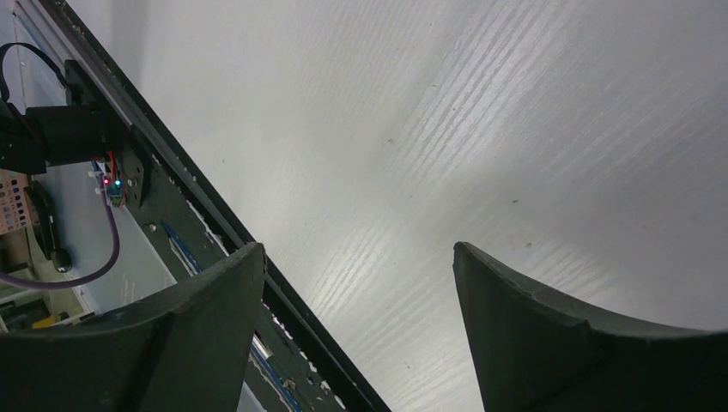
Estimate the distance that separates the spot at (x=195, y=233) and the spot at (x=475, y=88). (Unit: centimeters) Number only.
30.5
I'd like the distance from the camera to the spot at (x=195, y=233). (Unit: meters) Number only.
0.366
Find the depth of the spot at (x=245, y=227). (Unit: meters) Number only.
0.310
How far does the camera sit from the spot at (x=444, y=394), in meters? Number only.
0.222
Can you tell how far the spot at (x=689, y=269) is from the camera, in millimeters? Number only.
133
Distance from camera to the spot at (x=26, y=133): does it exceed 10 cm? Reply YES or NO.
YES.
